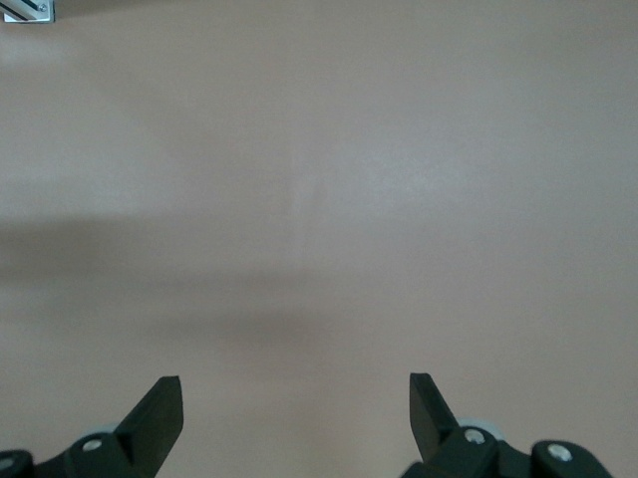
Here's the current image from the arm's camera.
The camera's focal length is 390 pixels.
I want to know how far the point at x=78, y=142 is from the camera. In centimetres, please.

68.2 cm.

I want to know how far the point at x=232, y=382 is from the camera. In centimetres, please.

70.0 cm.

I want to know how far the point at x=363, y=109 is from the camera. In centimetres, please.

64.9 cm.

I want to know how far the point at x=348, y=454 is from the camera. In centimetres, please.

69.9 cm.

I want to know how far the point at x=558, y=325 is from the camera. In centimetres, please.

65.8 cm.

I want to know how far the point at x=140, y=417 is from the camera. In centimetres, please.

11.8 cm.

